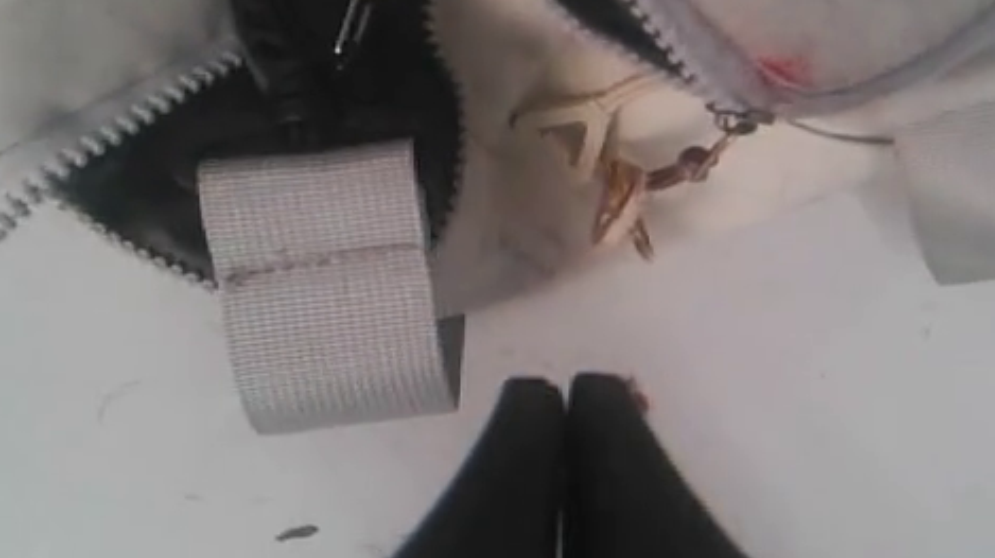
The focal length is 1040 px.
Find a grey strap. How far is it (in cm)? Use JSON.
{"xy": [319, 232], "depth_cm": 17.9}
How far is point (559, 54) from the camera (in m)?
0.234
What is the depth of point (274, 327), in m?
0.179
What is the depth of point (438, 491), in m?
0.244
